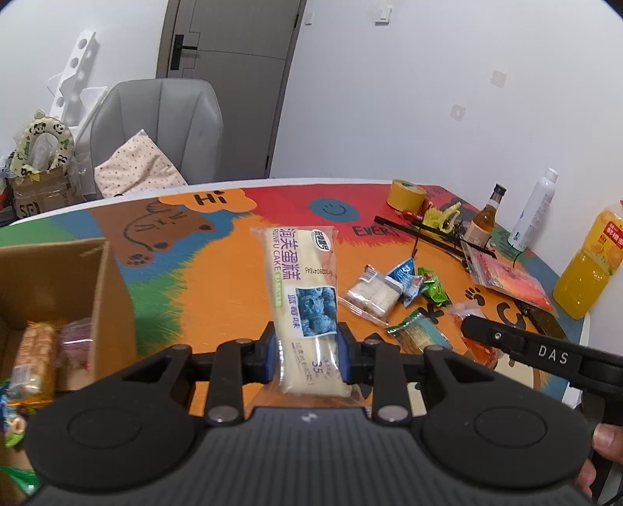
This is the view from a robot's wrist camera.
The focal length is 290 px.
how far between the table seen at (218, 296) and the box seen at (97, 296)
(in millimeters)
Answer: roughly 165 millimeters
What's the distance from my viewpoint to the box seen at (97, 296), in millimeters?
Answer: About 145 millimeters from the camera.
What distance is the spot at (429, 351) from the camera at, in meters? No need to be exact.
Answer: Roughly 0.10 meters from the viewpoint.
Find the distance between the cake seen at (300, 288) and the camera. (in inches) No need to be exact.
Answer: 6 inches or so.
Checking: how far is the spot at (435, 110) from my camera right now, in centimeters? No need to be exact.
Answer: The spot at (435, 110) sits about 88 centimeters away.
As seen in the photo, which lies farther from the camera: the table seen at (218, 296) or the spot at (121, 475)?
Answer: I think the table seen at (218, 296).
